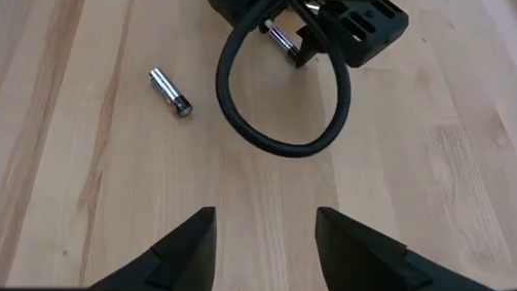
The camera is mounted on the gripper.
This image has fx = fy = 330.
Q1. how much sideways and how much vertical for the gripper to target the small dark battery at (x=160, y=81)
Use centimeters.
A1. left: 7.6, up: 2.0

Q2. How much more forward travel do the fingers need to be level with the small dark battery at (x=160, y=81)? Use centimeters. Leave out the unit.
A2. 19.8

